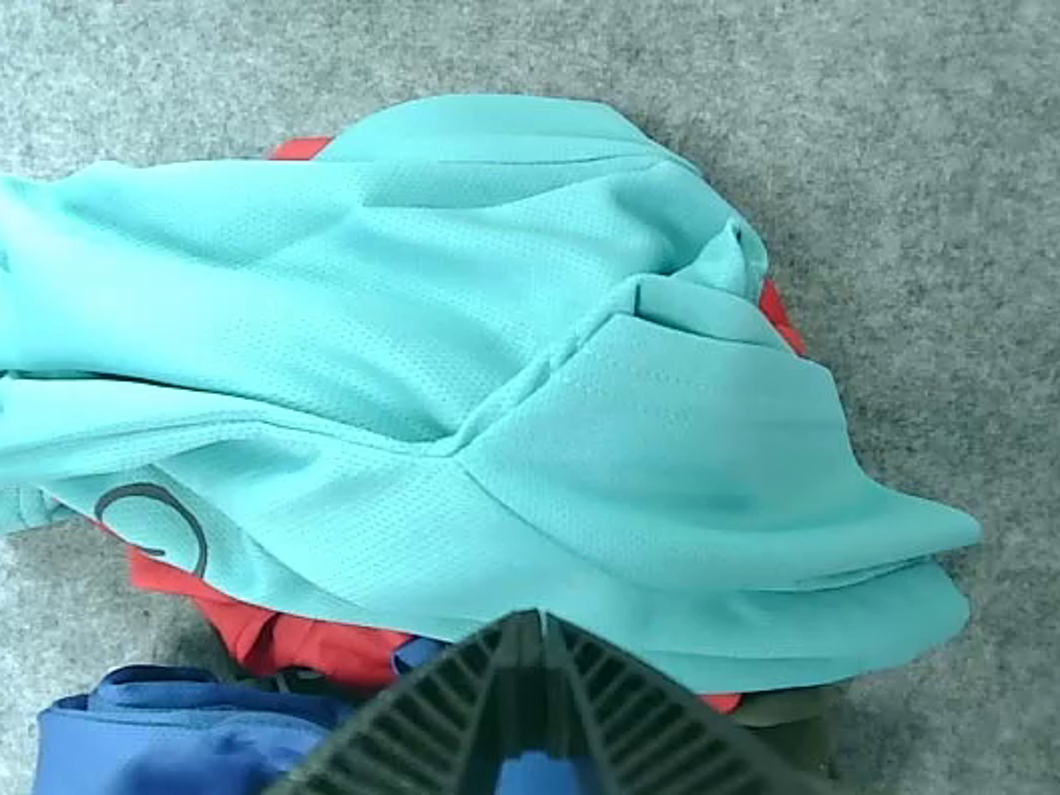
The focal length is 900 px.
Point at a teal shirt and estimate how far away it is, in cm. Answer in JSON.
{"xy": [460, 402], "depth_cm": 17.8}
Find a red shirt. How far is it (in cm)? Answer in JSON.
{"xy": [280, 639], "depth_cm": 24.4}
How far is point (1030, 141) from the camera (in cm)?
26.8
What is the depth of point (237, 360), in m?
0.177
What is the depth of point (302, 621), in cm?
24.0
